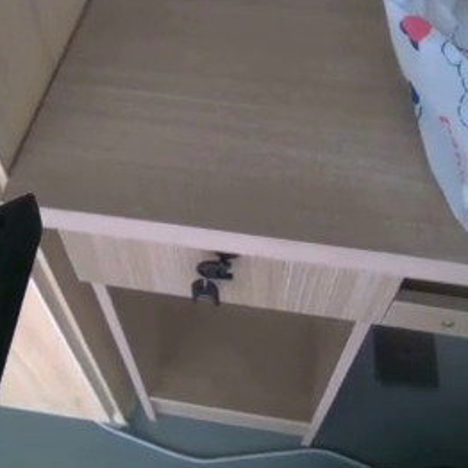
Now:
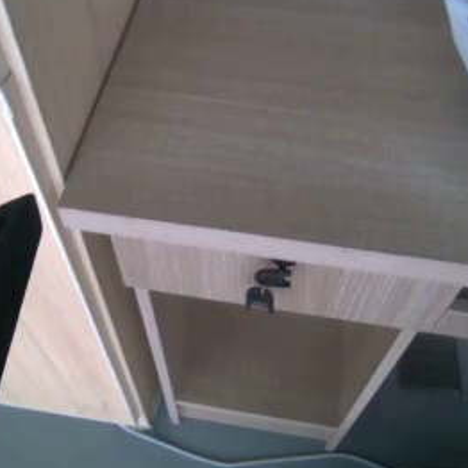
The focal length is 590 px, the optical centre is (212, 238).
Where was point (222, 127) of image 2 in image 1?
[166, 122]
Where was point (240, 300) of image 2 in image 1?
[188, 294]
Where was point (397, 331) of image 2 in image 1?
[351, 324]
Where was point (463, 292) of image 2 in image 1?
[405, 283]
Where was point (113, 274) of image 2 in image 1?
[67, 268]
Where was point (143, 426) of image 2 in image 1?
[119, 422]
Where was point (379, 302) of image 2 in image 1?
[326, 294]
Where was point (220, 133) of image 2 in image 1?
[163, 127]
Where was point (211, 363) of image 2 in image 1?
[185, 359]
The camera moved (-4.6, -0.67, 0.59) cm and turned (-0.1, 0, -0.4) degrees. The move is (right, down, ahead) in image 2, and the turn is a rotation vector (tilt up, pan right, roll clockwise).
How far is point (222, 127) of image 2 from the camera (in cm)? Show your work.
In image 1: (166, 122)
Lens distortion: small
Corrected for the turn = (166, 122) rotated by (0.1, 0, 0.4) degrees = (167, 121)
Disparity in x = 167 - 222 = -55 px
Pixels from centre = 167 - 212 = -45 px
Depth = (focal length * move right - pixels from centre * move ahead) / disparity = (590 * (-4.6) - (-45) * 0.59) / (-55) = (-2714 - (-26.55)) / (-55) = -2687.45 / (-55) = 48.9 cm
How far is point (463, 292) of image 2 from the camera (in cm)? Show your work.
In image 1: (405, 283)
Lens distortion: small
Corrected for the turn = (405, 283) rotated by (0.1, 0, 0.4) degrees = (405, 283)
Disparity in x = 405 - 463 = -58 px
Pixels from centre = 405 - 212 = 193 px
Depth = (focal length * move right - pixels from centre * move ahead) / disparity = (590 * (-4.6) - 193 * 0.59) / (-58) = (-2714 - 113.87) / (-58) = -2827.87 / (-58) = 48.8 cm
